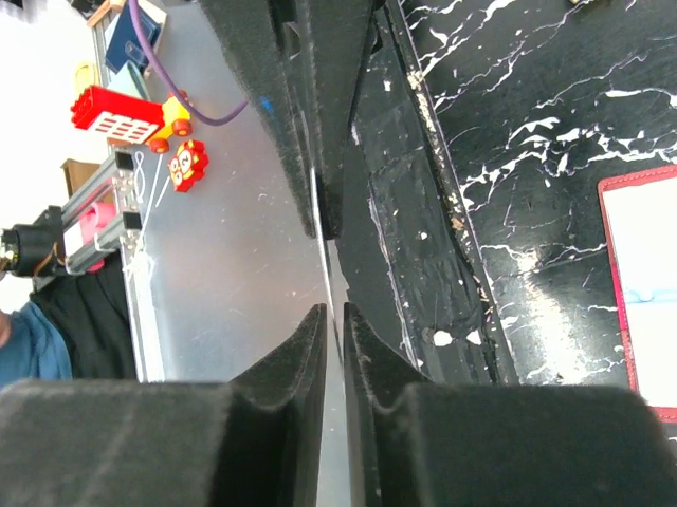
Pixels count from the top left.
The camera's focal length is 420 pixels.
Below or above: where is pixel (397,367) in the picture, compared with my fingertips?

below

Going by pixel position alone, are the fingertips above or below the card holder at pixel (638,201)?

below

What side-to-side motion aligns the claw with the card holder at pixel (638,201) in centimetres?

right: 19.5

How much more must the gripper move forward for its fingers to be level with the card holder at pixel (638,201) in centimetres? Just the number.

11.9

